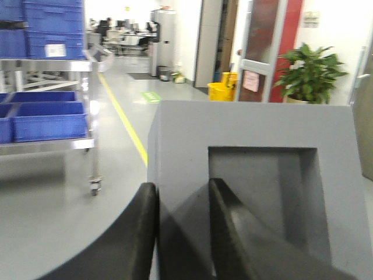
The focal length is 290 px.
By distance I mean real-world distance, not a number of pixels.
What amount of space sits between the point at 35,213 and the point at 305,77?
2.385m

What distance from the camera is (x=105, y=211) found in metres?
1.781

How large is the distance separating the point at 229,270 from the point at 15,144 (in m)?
1.900

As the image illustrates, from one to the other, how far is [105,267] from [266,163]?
0.085 m

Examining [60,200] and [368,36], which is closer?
[60,200]

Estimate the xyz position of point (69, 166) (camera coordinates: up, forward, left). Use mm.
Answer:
(-308, 2311, 886)

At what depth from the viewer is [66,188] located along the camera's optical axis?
78.96 inches

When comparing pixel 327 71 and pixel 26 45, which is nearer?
pixel 26 45

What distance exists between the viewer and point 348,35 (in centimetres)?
252.9

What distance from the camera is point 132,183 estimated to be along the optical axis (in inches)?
83.40

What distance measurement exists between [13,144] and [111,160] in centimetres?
86.2

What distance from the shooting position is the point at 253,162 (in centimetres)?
12.6

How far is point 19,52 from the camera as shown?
66.68 inches

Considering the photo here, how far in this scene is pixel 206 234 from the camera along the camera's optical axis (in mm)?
110

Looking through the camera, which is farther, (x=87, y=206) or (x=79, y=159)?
(x=79, y=159)

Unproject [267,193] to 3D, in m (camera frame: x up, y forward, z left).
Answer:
(-0.028, 0.124, -0.037)

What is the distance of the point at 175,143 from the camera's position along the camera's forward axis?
113 millimetres
